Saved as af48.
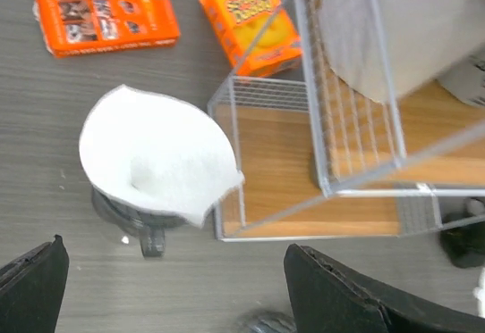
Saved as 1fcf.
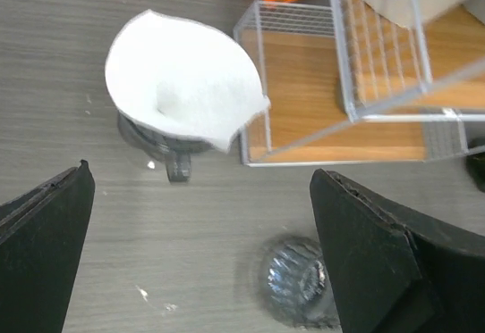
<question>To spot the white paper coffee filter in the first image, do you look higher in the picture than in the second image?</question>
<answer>no</answer>
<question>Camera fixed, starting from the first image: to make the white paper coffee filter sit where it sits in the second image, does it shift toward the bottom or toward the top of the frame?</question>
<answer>toward the top</answer>
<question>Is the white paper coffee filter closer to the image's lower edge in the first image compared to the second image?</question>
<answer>yes</answer>
